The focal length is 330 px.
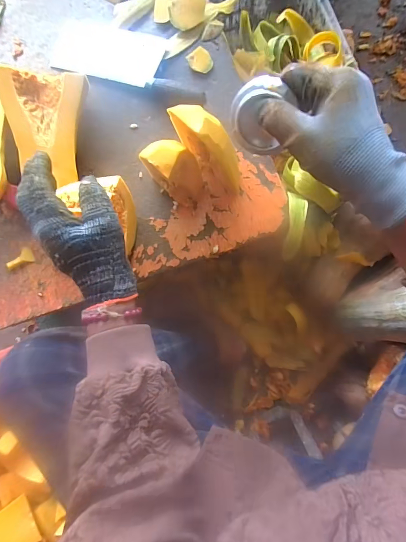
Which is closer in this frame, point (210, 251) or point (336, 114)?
point (336, 114)

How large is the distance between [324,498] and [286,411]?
1.648ft

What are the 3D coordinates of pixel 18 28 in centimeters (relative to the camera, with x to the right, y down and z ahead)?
(-32.0, -42.0, 56.7)

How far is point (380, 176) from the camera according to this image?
234 mm

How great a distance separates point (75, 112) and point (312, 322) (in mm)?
610

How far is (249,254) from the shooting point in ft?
2.505

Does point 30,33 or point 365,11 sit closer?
point 30,33

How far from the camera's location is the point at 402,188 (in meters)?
0.234

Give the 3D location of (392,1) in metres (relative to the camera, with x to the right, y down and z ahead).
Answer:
(0.506, -0.722, 0.873)

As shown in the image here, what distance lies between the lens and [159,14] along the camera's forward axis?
542 mm

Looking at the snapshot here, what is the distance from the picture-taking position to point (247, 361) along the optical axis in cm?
75.4

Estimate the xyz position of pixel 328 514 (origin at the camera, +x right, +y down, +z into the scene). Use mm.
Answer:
(87, 169, 227)

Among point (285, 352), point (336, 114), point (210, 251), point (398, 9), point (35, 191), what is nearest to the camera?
point (336, 114)

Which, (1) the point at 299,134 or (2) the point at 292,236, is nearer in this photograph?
(1) the point at 299,134

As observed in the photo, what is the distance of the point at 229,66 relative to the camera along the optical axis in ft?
1.756

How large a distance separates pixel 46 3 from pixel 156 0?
0.196 meters

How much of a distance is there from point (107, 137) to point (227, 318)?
0.456 metres

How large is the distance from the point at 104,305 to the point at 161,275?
1.597 feet

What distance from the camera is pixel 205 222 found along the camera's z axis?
49.9 centimetres

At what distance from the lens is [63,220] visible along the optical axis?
304 millimetres

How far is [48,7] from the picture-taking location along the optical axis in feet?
1.864

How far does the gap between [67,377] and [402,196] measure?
347 millimetres

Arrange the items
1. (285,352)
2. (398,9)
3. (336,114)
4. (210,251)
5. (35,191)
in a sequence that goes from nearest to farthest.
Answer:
(336,114), (35,191), (210,251), (285,352), (398,9)
